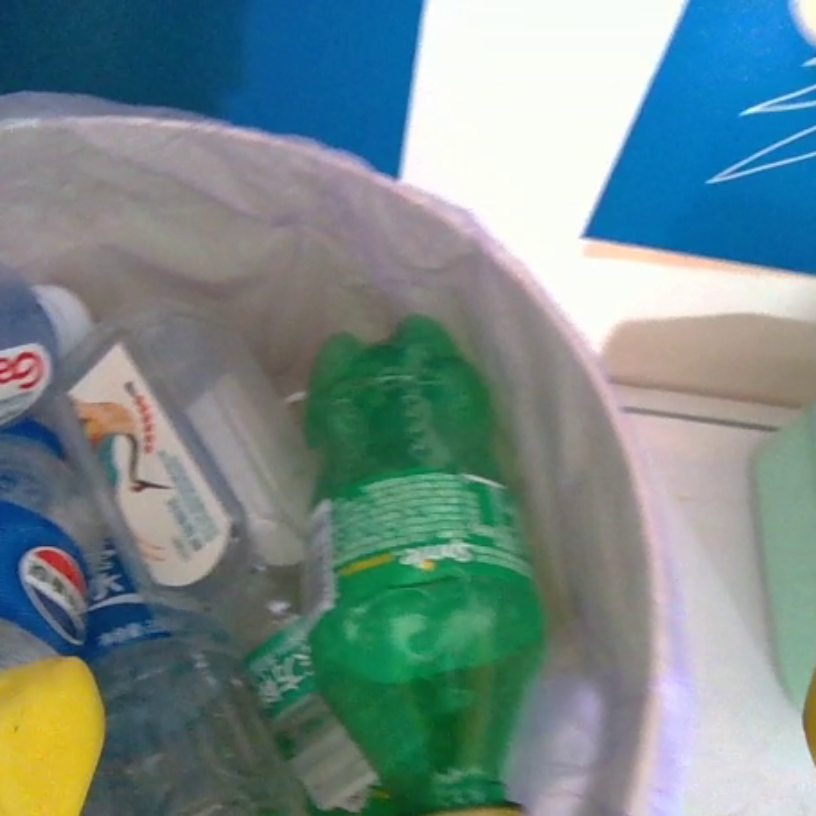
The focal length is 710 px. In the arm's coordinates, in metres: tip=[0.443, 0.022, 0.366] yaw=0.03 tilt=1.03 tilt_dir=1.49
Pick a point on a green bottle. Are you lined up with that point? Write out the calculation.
Green bottle: at (421, 592)
Where the gripper would land if lowered straight down: (396, 764)
Offset right in the image ≈ 0.003 m
Offset up in the image ≈ 0.035 m
Image right, in the arm's axes = (cos(yaw), sin(yaw)) = (cos(0.03), sin(0.03)) = (1.000, 0.030)
Image up, in the arm's axes = (-sin(yaw), cos(yaw)) = (-0.030, 1.000)
Move = offset right * image right + offset up * image up = 0.003 * (1.000, 0.030) + 0.035 * (-0.030, 1.000) = (0.002, 0.035) m
New position = tip + move = (0.443, 0.022) + (0.002, 0.035) = (0.445, 0.057) m
Length of the move = sqrt(0.002^2 + 0.035^2) = 0.035 m
Lined up (within 0.02 m)? 0.035 >= 0.02, so no
